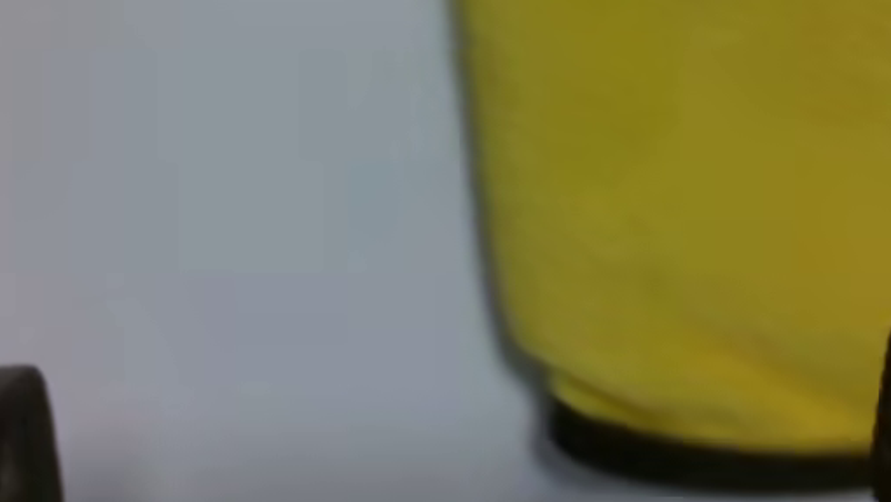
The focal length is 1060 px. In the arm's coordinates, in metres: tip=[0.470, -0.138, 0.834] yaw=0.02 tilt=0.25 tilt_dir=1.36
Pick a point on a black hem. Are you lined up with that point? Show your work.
Black hem: at (621, 452)
Where the gripper would land: (431, 210)
Error right in the image ≈ 0.038 m
Error up in the image ≈ -0.047 m
Image right, in the arm's axes = (cos(yaw), sin(yaw)) = (cos(0.02), sin(0.02)) = (1.000, 0.020)
Image up, in the arm's axes = (-sin(yaw), cos(yaw)) = (-0.020, 1.000)
Move = error right · image right + error up · image up = 0.038 · (1.000, 0.020) + (-0.047) · (-0.020, 1.000) = (0.039, -0.046) m
Goal = tip + move = (0.470, -0.138) + (0.039, -0.046) = (0.509, -0.184) m
Length of the move = √(0.039² + (-0.046)²) = 0.060 m
Lined up (within 0.02 m)? 0.060 ≥ 0.02, so no
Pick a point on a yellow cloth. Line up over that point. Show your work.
Yellow cloth: at (757, 245)
Where the gripper would land: (431, 210)
Error right in the image ≈ 0.063 m
Error up in the image ≈ -0.004 m
Image right, in the arm's axes = (cos(yaw), sin(yaw)) = (cos(0.02), sin(0.02)) = (1.000, 0.020)
Image up, in the arm's axes = (-sin(yaw), cos(yaw)) = (-0.020, 1.000)
Move = error right · image right + error up · image up = 0.063 · (1.000, 0.020) + (-0.004) · (-0.020, 1.000) = (0.063, -0.003) m
Goal = tip + move = (0.470, -0.138) + (0.063, -0.003) = (0.533, -0.141) m
Length of the move = √(0.063² + (-0.003)²) = 0.063 m
Already lined up (within 0.02 m)? 0.063 ≥ 0.02, so no
